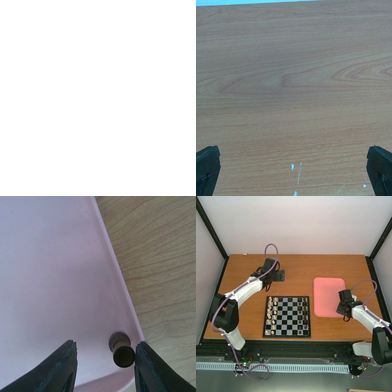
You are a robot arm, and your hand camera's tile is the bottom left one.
end effector lateral offset to the smooth matt pink tray seen at x=36, y=277 = 56 mm left
gripper advance to level with the smooth matt pink tray seen at x=36, y=277 = 46 mm
